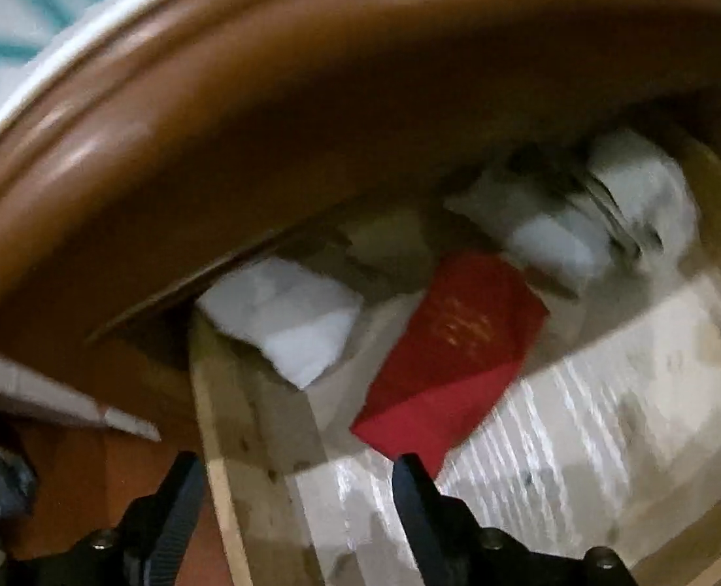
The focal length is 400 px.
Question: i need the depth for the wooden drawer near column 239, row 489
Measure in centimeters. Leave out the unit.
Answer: 16.8

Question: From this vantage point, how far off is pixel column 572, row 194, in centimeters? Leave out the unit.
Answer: 22.0

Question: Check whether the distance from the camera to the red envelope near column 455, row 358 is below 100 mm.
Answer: No.

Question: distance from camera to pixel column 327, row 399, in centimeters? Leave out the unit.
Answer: 24.0

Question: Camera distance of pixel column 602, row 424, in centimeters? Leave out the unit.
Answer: 19.0

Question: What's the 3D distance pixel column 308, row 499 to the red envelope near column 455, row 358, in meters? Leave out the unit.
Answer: 0.118

